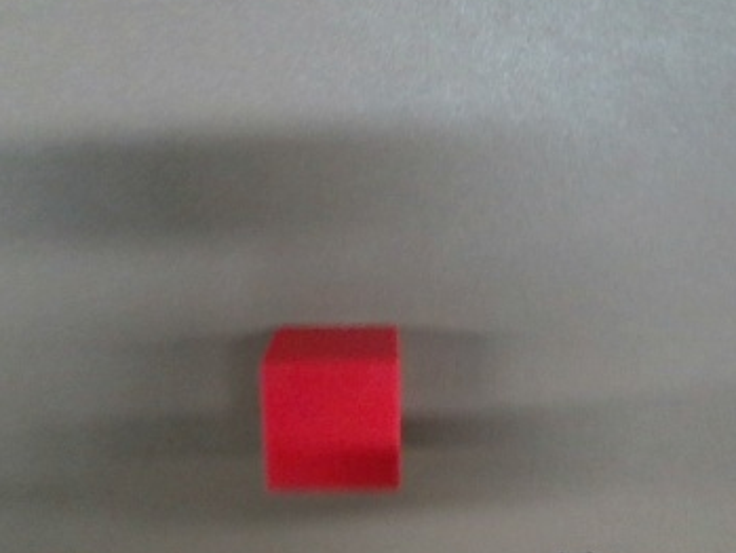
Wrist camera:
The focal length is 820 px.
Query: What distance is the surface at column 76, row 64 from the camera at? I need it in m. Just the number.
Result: 0.216
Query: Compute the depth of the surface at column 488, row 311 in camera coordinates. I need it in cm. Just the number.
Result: 22.8
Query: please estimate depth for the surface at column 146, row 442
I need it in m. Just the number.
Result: 0.238
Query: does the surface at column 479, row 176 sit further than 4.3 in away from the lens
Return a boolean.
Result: True
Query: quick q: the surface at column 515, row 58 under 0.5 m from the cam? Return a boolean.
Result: True
